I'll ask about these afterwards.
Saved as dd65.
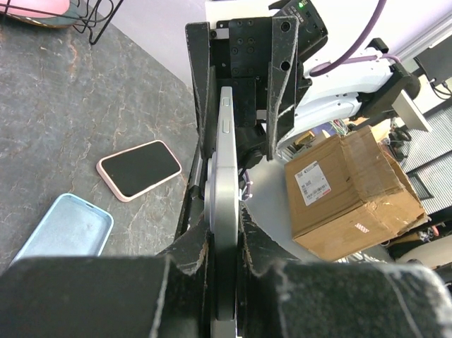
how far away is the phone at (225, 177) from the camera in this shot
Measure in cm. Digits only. 9.4
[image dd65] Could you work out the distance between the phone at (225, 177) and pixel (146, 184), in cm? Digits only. 37.5
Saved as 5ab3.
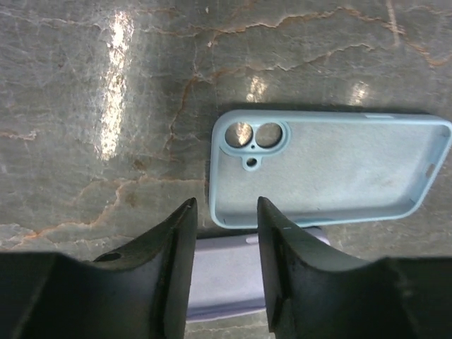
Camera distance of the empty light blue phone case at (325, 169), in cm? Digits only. 18.2
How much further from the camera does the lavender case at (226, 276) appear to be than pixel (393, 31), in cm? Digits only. 6.2
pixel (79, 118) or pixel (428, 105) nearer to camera pixel (79, 118)
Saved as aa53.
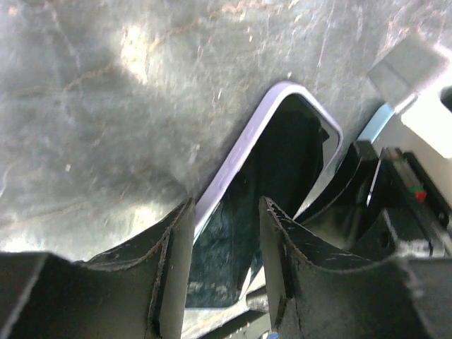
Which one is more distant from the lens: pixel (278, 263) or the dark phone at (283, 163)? dark phone at (283, 163)
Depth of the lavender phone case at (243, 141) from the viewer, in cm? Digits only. 15.0
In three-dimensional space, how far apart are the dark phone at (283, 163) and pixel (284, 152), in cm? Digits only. 0.8
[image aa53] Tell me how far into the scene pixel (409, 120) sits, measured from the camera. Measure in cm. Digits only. 10.4
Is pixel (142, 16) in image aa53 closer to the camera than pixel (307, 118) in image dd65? Yes.
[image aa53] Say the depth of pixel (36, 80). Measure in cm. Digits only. 9.1
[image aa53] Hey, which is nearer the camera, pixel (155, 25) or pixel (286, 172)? pixel (155, 25)
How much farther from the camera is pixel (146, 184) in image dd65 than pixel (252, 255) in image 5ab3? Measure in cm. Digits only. 24.3
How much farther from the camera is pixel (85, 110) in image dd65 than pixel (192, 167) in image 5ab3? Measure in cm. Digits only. 28.6
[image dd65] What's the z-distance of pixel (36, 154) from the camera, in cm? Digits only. 35.6
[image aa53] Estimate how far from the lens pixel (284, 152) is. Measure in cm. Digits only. 16.5
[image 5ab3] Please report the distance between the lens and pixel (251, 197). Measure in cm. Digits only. 18.2
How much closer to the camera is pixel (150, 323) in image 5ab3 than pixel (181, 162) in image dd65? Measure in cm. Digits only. 48.7
